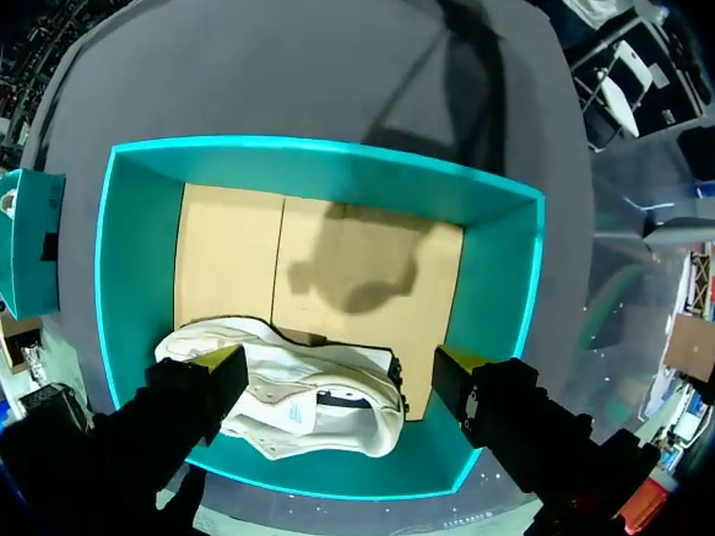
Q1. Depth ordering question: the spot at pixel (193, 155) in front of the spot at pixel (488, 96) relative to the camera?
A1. Yes.

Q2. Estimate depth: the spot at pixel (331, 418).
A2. About 248 millimeters.

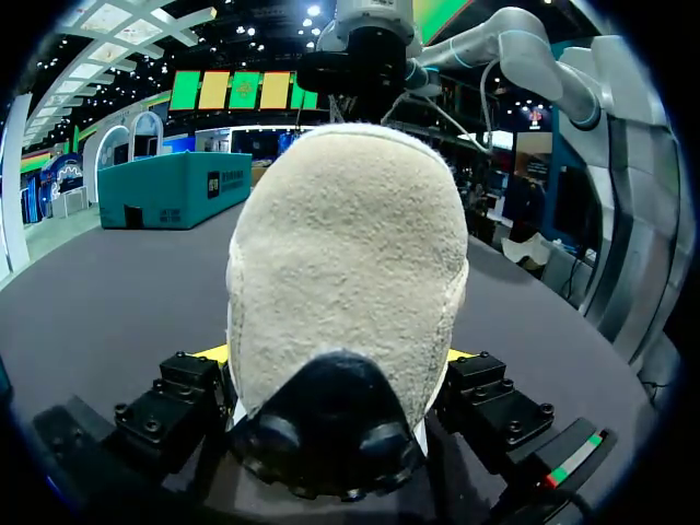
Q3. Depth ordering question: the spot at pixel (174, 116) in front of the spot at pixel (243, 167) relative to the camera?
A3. No.

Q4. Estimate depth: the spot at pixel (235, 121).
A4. About 3921 millimeters.

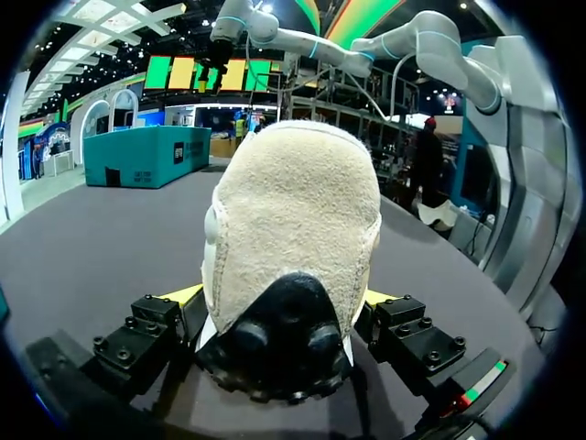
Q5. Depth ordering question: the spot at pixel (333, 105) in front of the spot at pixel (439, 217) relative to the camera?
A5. No.

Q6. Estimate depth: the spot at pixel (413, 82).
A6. About 1765 millimeters.

